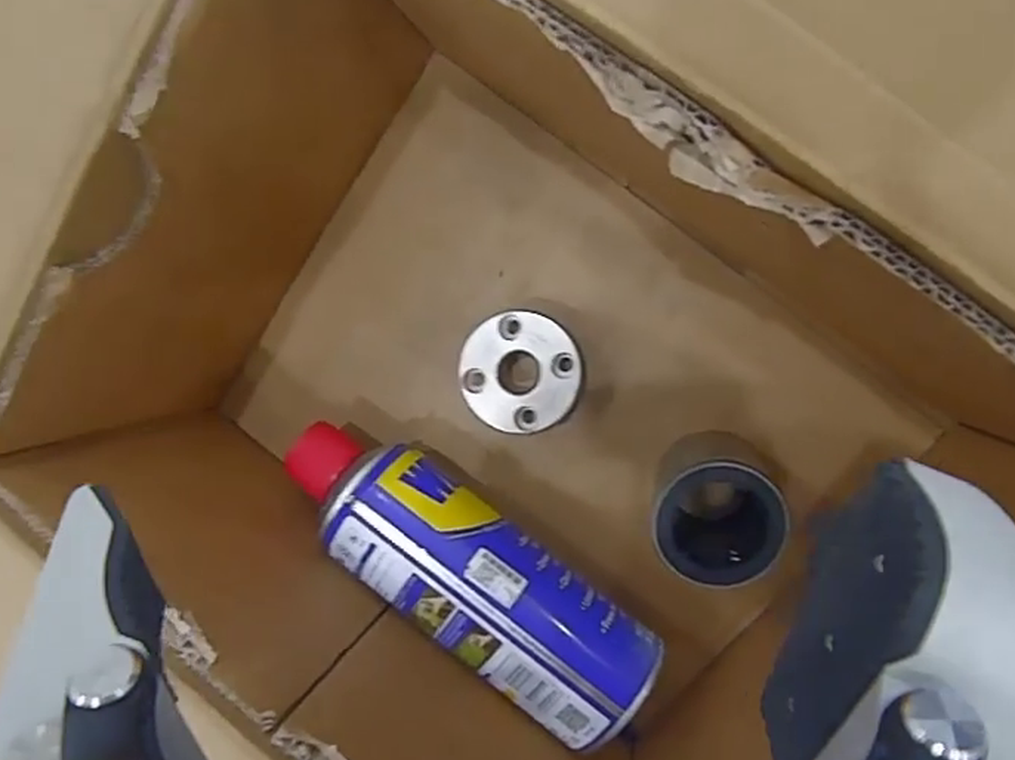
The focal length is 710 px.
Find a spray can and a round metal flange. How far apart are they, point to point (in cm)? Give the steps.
Spray can: pixel (401, 524), depth ≈ 34.1 cm
Round metal flange: pixel (520, 367), depth ≈ 35.4 cm
Offset across the image ≈ 9.6 cm
Depth offset = 35.4 − 34.1 = 1.3 cm
Total distance = √(offset across the image² + depth offset²) = √(9.6² + 1.3²) = 9.7 cm
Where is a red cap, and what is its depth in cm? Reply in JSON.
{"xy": [323, 453], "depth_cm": 37.3}
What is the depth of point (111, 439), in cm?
33.3
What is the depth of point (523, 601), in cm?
33.4
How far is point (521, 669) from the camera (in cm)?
33.1
